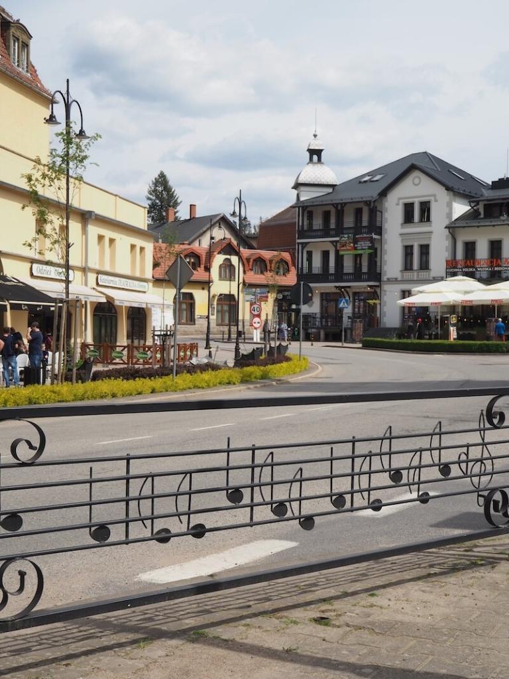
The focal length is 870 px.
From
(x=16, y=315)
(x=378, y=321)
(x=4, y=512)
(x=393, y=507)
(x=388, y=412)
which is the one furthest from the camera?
(x=378, y=321)

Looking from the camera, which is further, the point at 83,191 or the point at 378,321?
the point at 378,321

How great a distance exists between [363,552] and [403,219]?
6266cm

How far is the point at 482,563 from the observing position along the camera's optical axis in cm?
532

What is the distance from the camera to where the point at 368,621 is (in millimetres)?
4160

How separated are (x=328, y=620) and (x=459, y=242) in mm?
60940

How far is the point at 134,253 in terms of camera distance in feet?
143

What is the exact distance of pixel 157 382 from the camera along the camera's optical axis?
20719 millimetres

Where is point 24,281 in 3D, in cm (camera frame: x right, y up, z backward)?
(-809, 204, -3044)

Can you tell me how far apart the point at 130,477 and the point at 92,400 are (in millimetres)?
15046

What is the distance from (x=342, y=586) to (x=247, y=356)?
25269 millimetres

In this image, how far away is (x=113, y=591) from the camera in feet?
17.5

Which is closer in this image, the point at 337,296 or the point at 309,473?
the point at 309,473

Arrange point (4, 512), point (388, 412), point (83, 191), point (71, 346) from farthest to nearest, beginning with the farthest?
point (83, 191) > point (71, 346) > point (388, 412) > point (4, 512)

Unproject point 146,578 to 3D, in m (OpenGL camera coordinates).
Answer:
(-0.70, -1.55, -5.63)

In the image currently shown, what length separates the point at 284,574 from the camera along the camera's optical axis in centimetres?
416

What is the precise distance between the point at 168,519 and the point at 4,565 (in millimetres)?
3893

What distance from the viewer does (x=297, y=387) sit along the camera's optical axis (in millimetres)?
23000

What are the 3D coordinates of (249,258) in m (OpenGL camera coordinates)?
(-0.45, 7.25, -78.06)

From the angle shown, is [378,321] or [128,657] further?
[378,321]

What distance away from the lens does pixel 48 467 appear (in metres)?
9.38

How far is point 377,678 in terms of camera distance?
11.2 feet

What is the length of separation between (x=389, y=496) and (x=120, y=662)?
540 cm
